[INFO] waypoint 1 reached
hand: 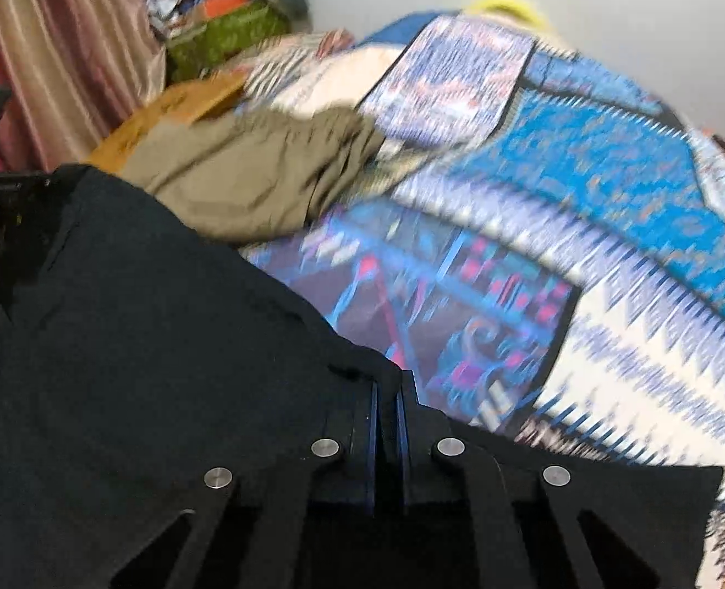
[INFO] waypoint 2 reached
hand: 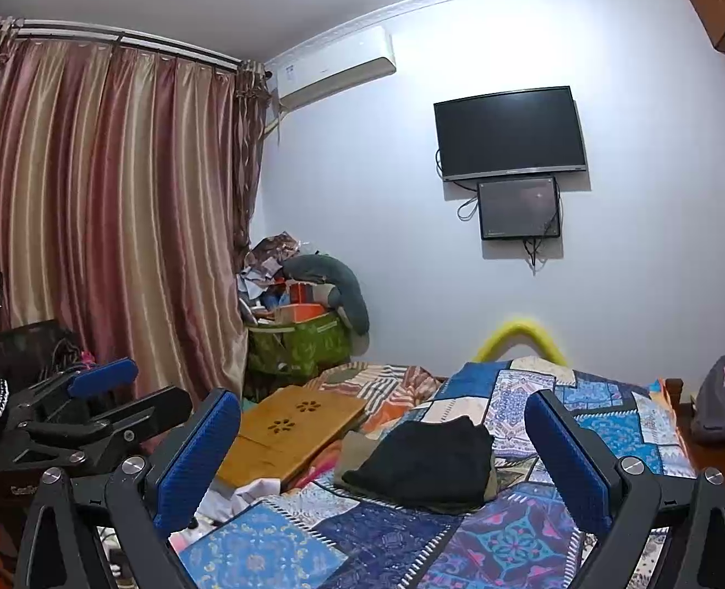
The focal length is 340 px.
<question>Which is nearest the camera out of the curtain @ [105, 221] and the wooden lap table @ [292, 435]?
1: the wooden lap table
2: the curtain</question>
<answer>1</answer>
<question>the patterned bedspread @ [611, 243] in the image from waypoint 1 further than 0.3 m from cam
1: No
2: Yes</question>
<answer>1</answer>
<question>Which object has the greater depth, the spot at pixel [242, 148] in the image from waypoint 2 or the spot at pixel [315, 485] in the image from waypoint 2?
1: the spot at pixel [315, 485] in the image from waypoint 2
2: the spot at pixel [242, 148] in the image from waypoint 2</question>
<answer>2</answer>
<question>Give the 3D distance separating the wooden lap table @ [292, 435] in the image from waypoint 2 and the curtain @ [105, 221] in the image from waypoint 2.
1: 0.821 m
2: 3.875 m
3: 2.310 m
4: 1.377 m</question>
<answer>4</answer>
